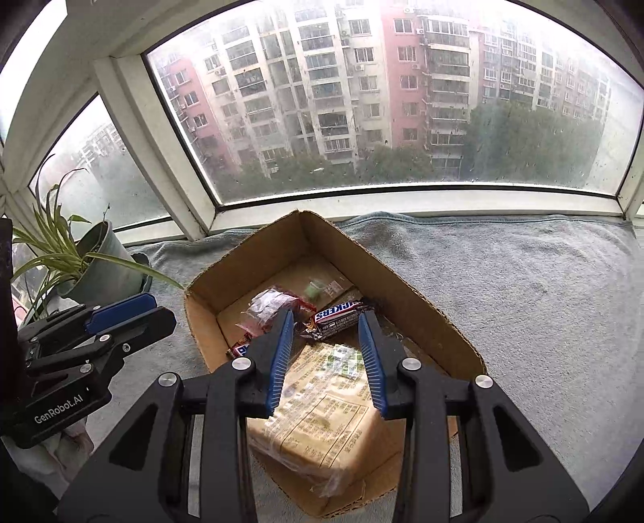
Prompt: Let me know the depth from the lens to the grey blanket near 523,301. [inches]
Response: about 8.3 in

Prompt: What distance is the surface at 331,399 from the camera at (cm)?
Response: about 14.2 cm

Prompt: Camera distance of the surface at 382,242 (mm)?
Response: about 298 mm

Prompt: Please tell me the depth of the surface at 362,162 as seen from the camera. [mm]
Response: about 307 mm

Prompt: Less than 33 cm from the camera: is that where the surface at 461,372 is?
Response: yes

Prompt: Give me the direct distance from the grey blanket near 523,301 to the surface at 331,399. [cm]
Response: about 23.8 cm

